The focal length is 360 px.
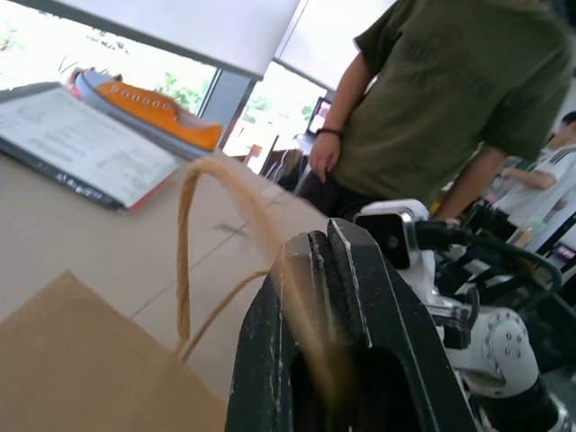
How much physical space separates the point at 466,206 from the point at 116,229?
876mm

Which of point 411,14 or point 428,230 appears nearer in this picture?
point 428,230

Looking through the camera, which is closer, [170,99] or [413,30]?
[170,99]

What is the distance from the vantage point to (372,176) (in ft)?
3.137

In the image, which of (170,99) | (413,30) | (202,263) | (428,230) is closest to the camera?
(428,230)

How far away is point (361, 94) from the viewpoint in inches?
38.17

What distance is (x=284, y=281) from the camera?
0.070 meters

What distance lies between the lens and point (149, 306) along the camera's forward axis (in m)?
0.326

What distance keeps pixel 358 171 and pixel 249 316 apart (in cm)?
93.1

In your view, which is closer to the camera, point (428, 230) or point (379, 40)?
point (428, 230)

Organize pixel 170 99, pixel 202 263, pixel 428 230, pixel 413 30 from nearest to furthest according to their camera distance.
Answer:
1. pixel 428 230
2. pixel 202 263
3. pixel 170 99
4. pixel 413 30

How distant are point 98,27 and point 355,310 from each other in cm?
99.7

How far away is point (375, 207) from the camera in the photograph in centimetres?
25.4

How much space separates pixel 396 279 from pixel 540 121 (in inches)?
39.92

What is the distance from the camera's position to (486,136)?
0.895 metres

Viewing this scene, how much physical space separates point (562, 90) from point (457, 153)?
10.86 inches

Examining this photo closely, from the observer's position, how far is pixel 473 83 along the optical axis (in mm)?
848

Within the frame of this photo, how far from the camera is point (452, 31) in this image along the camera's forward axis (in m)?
0.845

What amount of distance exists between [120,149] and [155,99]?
19.5 centimetres

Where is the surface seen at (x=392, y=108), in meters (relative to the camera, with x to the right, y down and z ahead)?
(0.269, -0.274, 0.906)

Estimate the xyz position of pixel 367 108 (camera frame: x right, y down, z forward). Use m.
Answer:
(0.213, -0.285, 0.943)

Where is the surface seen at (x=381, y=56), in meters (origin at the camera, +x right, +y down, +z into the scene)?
(0.248, -0.424, 0.937)

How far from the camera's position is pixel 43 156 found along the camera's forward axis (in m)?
0.412
